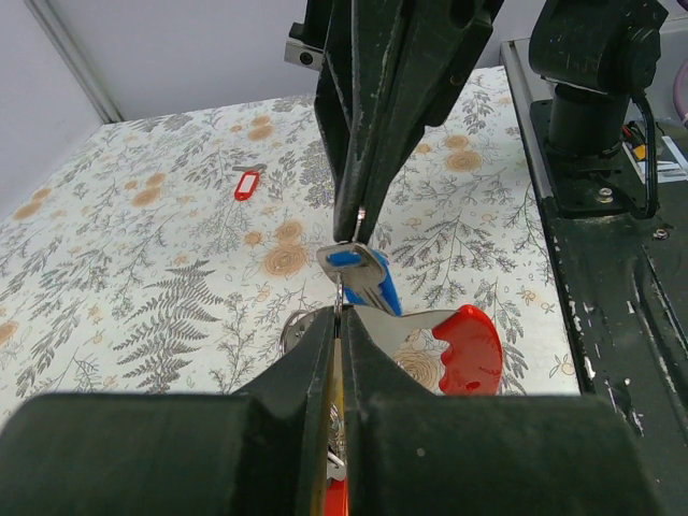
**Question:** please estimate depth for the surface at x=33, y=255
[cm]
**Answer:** Looks like 51.0 centimetres.

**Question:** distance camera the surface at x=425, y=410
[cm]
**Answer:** About 3.4 centimetres from the camera.

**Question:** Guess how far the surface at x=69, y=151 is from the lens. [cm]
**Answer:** 72.3 centimetres, roughly.

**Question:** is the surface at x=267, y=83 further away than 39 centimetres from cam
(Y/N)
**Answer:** Y.

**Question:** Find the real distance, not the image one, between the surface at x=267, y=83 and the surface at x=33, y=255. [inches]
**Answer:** My estimate is 17.6 inches.

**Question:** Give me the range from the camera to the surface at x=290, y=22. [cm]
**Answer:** Estimated at 64.9 centimetres.

